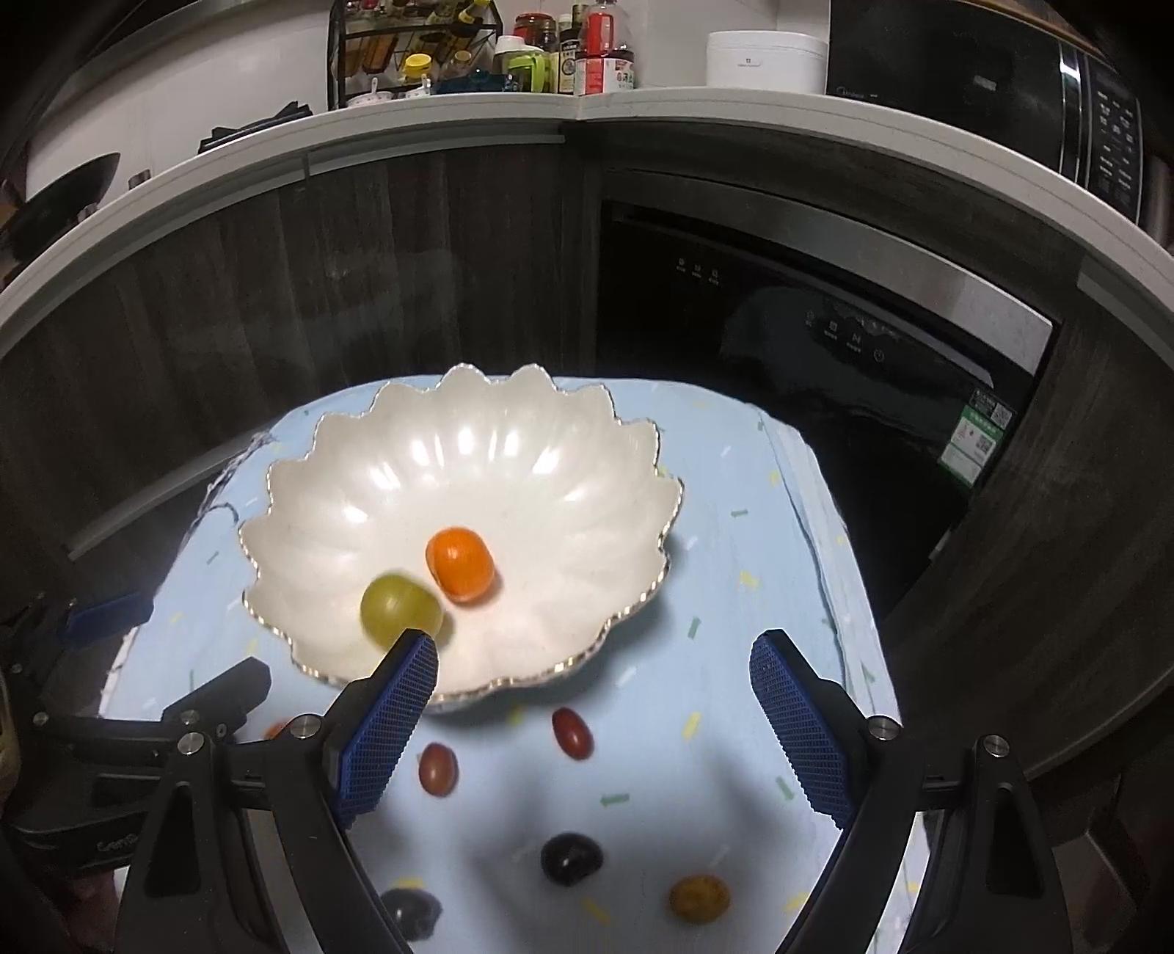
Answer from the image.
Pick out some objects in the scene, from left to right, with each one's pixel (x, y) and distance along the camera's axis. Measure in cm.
1. green round fruit: [391, 605]; 21.9 cm
2. white scalloped bowl: [574, 509]; 33.0 cm
3. black built-in oven: [908, 376]; 32.8 cm

